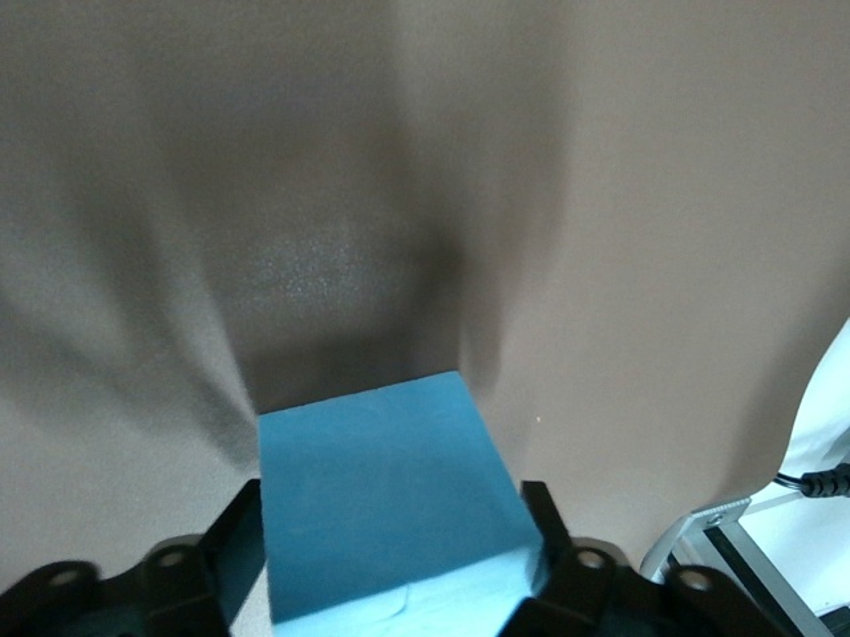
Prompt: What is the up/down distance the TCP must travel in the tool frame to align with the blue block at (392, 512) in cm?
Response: Up 2.3cm.

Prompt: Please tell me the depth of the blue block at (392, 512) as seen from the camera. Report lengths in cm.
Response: 11.9cm.

